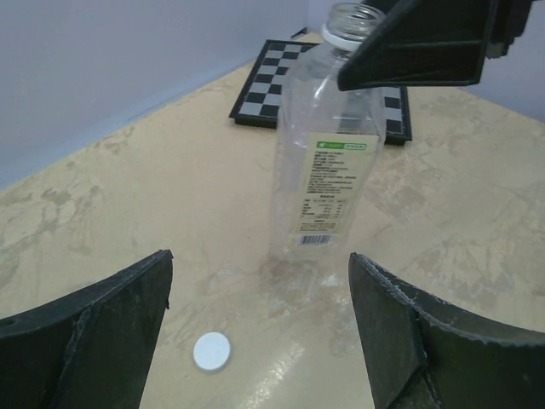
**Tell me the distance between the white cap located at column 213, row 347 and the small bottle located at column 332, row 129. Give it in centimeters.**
25.8 centimeters

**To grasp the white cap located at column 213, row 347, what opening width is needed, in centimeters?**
3.8 centimeters

